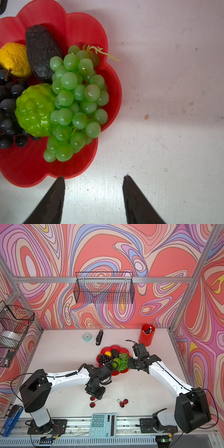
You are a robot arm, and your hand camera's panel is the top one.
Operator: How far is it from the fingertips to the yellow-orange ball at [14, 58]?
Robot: 19.6cm
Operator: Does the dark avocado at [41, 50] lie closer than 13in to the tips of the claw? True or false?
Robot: true
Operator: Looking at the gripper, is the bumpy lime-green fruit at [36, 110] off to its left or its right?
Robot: left
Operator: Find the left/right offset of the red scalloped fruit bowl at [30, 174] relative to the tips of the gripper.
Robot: 9.2cm to the left
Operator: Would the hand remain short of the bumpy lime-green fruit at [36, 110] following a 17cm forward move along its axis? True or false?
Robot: false
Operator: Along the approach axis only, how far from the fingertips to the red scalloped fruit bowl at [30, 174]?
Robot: 6.6cm
